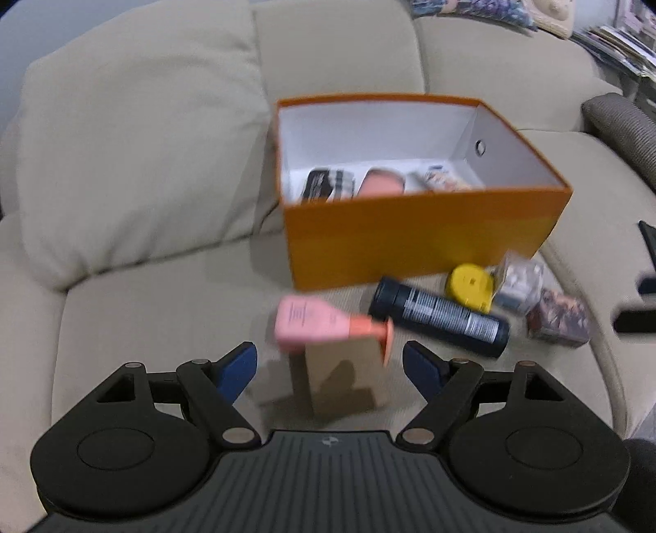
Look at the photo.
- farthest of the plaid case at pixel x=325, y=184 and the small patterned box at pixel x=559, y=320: plaid case
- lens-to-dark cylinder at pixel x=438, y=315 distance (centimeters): 24.1
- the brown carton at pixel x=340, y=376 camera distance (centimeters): 19.9
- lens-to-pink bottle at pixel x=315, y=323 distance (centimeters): 23.3
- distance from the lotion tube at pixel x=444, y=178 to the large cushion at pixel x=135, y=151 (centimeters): 37.3
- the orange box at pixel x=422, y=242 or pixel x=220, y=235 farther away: pixel x=220, y=235
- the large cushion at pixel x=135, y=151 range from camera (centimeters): 28.3
